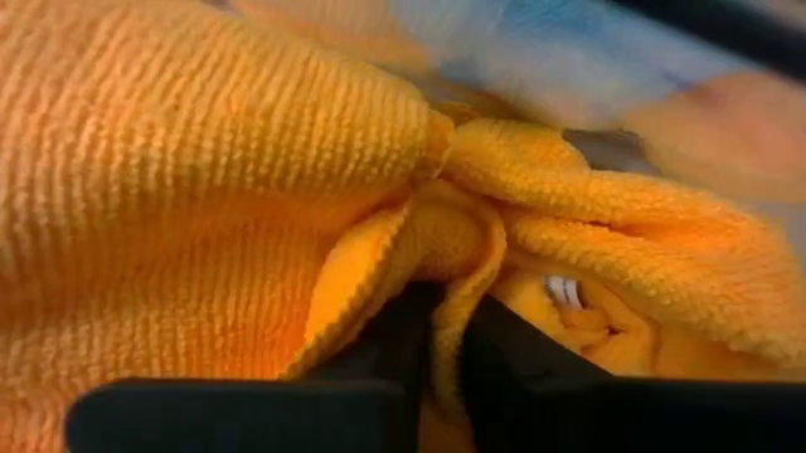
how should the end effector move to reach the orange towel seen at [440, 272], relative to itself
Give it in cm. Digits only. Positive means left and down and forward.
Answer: 0.3, -1.6, -1.6
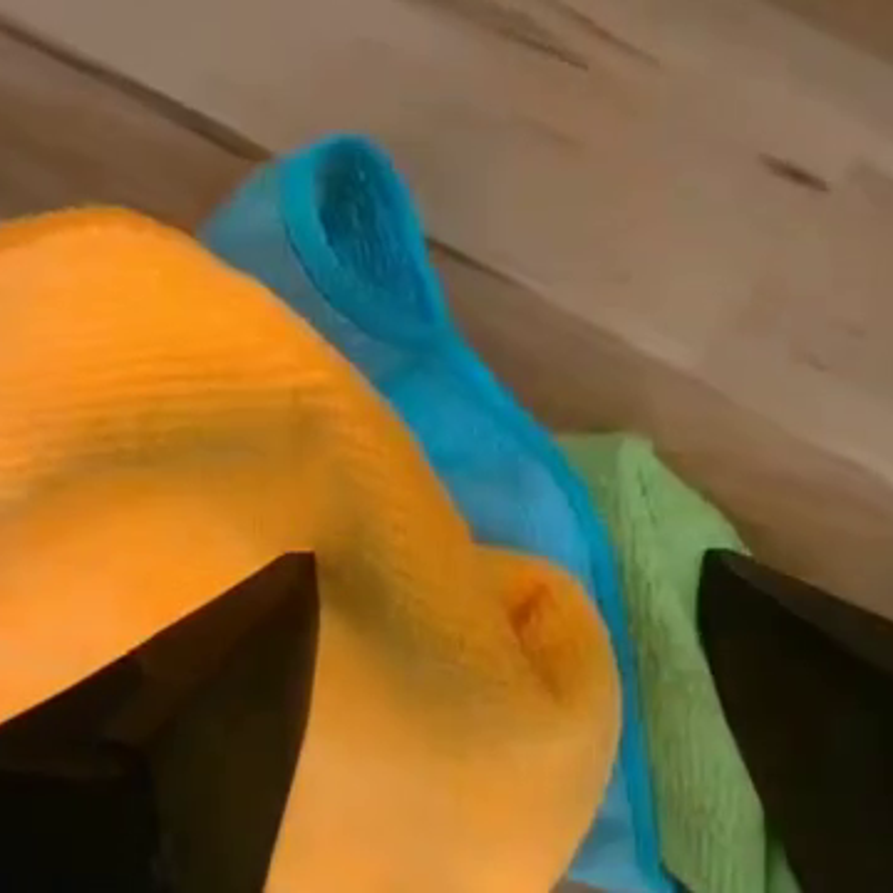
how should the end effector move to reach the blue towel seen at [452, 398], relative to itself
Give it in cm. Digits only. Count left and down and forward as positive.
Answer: 0.9, -1.7, 3.2
